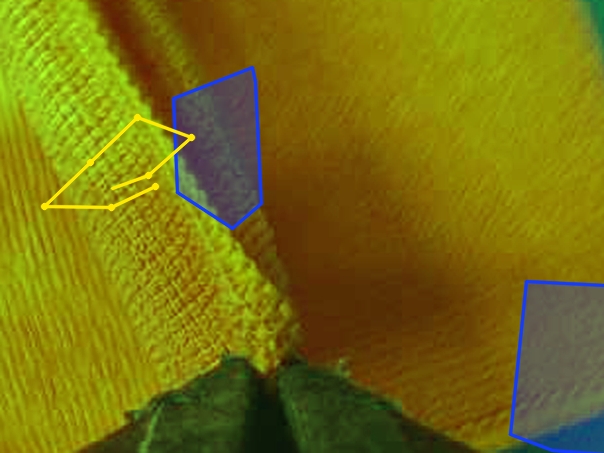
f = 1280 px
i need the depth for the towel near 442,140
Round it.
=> 23 cm.
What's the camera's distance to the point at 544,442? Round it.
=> 23 cm.
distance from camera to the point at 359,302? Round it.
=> 22 cm.
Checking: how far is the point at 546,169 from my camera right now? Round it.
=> 23 cm.
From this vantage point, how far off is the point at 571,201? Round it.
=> 23 cm.
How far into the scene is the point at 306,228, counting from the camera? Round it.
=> 22 cm.
